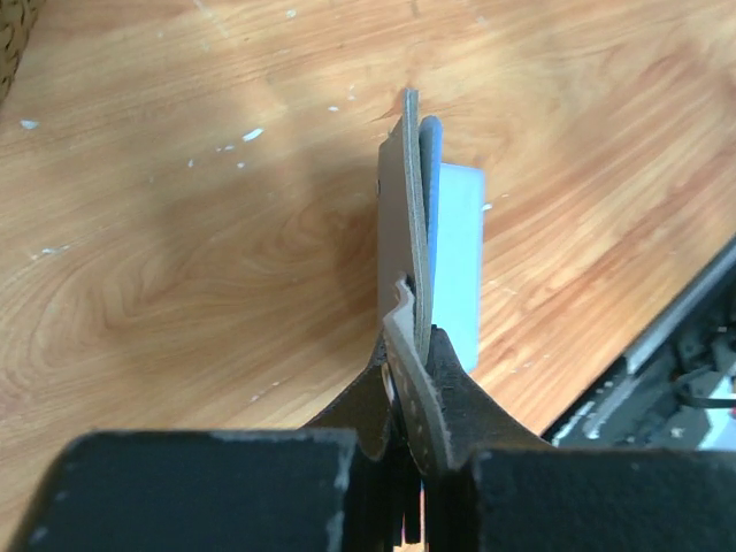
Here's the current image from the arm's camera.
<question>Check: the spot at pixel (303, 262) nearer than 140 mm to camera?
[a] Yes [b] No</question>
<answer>b</answer>
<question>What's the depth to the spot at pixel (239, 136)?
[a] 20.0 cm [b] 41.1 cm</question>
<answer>a</answer>
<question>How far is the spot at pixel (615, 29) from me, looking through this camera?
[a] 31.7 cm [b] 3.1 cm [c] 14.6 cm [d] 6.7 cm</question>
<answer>a</answer>
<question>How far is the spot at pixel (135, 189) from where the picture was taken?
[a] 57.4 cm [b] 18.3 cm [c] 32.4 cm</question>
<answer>b</answer>
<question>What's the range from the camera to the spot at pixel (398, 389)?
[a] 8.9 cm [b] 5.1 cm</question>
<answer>a</answer>
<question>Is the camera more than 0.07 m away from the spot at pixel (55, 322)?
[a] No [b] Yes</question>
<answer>b</answer>
